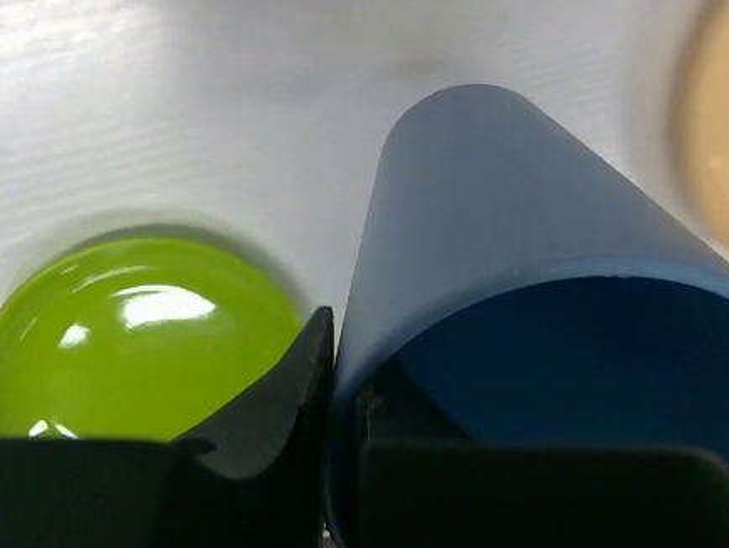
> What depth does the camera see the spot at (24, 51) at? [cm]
25.7 centimetres
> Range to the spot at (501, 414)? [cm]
16.4 centimetres
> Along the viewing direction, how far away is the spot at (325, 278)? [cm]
32.4 centimetres
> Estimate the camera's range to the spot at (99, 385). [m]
0.311 metres
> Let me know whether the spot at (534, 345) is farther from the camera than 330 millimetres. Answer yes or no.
no
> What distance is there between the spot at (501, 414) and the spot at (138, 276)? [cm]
18.9 centimetres
